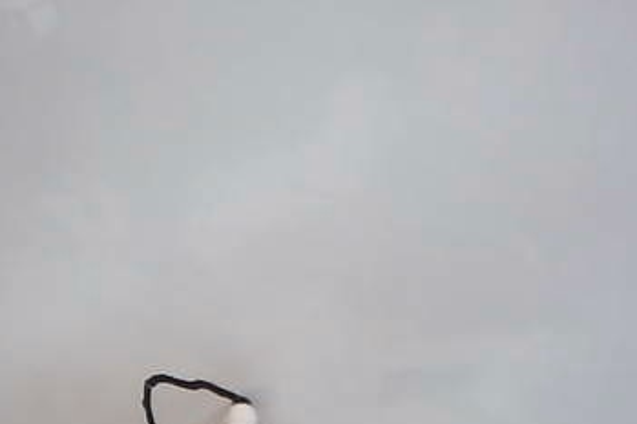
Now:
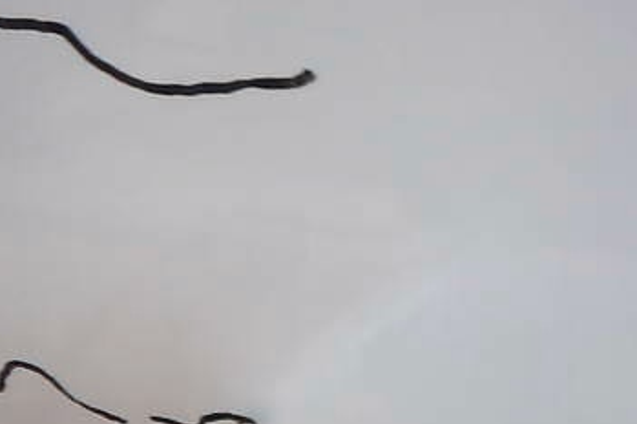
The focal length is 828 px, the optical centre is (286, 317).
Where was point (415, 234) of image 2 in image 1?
out of view
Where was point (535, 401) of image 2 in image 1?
out of view
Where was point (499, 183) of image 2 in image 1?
out of view
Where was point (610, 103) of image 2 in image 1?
out of view
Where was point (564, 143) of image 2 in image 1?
out of view
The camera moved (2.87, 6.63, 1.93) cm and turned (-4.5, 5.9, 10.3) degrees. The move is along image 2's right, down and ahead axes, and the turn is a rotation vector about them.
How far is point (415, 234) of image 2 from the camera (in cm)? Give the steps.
Match in image 1: out of view, so can't triangulate
Depth by eye ≈ 15.2 cm
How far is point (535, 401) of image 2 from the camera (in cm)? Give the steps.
Match in image 1: out of view, so can't triangulate
Depth by eye ≈ 15.6 cm
